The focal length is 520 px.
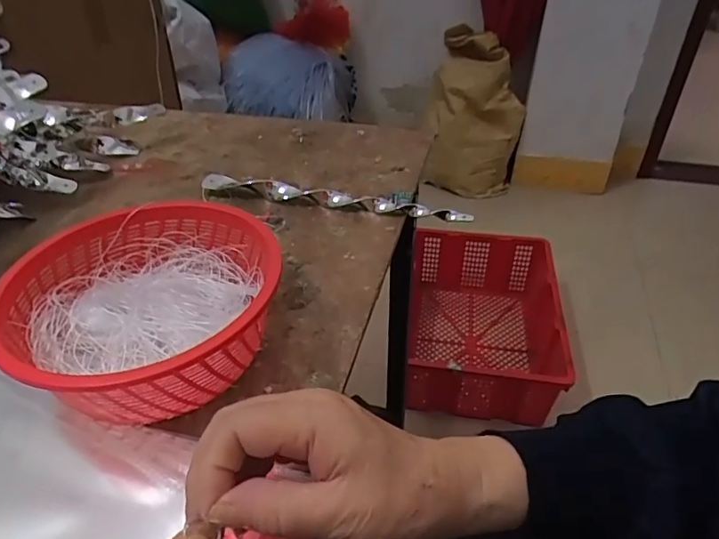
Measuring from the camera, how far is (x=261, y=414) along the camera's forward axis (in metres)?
0.233

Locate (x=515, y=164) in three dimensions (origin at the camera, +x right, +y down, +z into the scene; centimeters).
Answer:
(58.0, -39.0, 196.4)

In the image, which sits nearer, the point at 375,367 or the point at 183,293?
the point at 183,293

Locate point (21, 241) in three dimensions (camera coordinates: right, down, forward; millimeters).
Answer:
(-345, -29, 522)

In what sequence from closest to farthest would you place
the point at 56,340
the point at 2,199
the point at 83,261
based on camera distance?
the point at 56,340, the point at 83,261, the point at 2,199

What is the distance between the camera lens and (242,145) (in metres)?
0.659

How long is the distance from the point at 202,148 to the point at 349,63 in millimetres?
1352

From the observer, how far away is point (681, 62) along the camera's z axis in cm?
182.1

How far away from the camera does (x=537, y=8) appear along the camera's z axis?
174.3 cm

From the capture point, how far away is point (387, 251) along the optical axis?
0.487 metres

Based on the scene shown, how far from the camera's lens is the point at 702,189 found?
6.796ft

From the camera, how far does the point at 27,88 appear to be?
1.709 feet

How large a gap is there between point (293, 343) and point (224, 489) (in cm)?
17.4

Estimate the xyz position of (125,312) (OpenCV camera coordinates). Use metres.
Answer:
(-0.167, 0.031, 0.367)

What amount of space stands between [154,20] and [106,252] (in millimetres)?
849

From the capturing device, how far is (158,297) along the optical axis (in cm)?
38.8

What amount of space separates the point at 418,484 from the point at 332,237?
30.3 centimetres

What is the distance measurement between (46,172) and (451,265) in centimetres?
107.5

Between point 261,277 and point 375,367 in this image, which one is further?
point 375,367

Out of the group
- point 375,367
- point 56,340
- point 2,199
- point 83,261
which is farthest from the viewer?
point 375,367

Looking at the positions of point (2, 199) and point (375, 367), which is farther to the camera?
point (375, 367)

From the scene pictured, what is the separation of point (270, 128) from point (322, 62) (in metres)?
1.164

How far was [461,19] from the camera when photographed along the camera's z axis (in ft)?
5.963
